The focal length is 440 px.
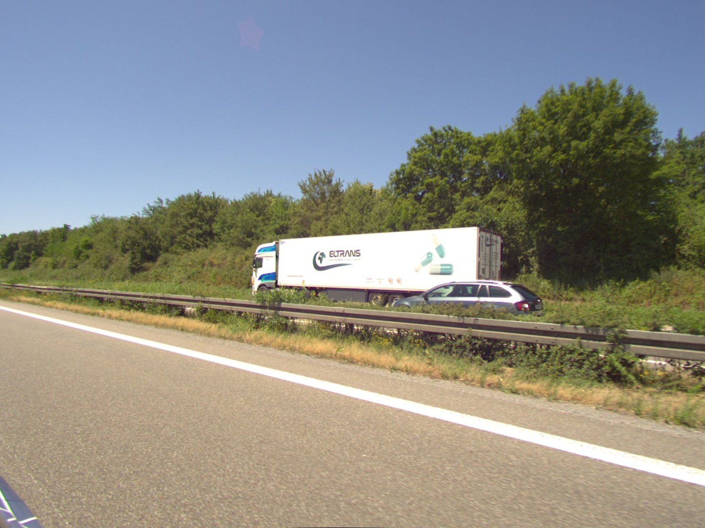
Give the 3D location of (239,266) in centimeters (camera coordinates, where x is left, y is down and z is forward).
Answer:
(1279, 33, 4947)

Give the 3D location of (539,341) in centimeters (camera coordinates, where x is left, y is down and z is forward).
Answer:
(-270, 108, 642)

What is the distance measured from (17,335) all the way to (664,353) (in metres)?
12.3

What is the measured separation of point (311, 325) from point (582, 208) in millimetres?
20965

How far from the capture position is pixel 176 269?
60865 mm

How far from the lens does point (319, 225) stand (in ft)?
143

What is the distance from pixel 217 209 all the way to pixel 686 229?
188 feet

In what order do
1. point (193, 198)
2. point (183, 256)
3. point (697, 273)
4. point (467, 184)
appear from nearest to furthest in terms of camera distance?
point (697, 273), point (467, 184), point (183, 256), point (193, 198)

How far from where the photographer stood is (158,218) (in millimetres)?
70838

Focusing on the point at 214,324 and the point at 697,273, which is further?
the point at 697,273

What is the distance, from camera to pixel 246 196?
2348 inches

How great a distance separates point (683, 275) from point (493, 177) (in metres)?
14.3

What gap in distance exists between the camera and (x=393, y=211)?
36.3m

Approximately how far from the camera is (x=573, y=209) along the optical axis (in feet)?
91.7

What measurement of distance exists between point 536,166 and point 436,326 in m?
23.8

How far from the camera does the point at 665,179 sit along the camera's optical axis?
84.2ft

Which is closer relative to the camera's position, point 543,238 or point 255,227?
point 543,238

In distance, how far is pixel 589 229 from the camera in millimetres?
25888

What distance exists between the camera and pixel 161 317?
13010mm

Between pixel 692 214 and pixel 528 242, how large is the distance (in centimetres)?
1944

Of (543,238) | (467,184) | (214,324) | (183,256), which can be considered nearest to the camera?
(214,324)

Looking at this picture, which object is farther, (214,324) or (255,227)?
(255,227)

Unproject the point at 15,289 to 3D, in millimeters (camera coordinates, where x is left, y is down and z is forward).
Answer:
(20374, 1522, 25996)
